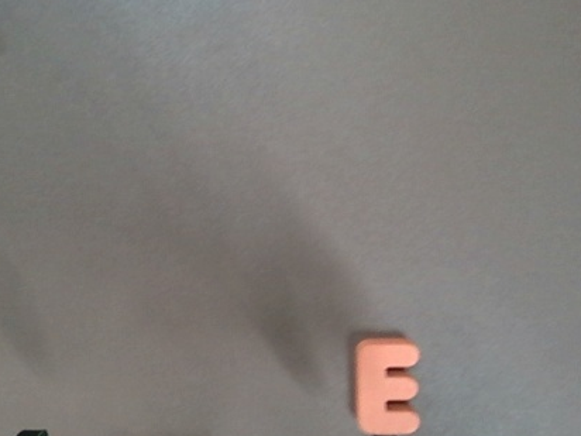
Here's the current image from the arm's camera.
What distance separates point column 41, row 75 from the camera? About 0.185 metres.
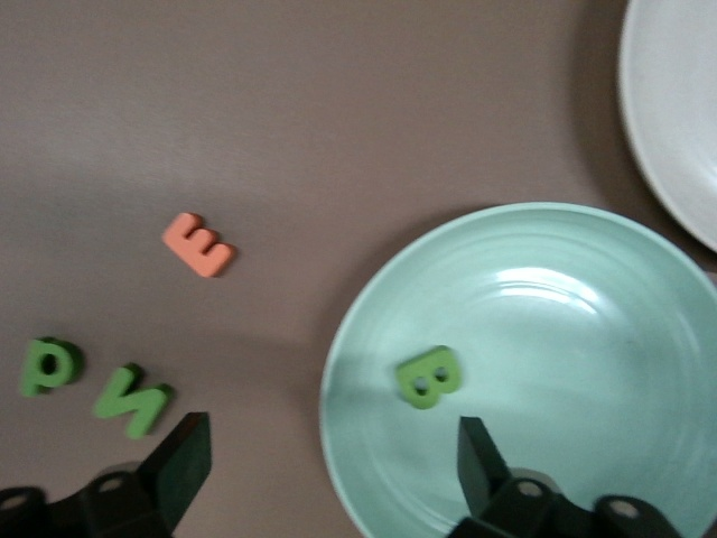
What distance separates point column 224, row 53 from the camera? About 0.217 metres.
